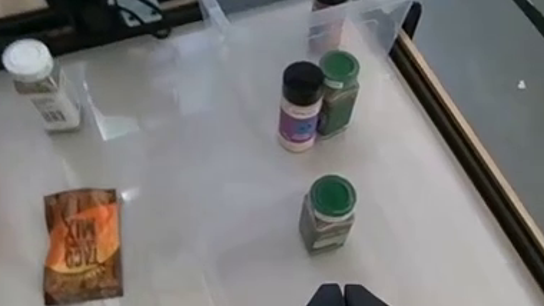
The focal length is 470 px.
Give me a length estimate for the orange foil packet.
Roughly 124 mm.
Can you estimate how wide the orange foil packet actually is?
Roughly 71 mm.
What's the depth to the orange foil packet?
Roughly 513 mm.
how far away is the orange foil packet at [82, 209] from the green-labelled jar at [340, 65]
Roughly 326 mm.
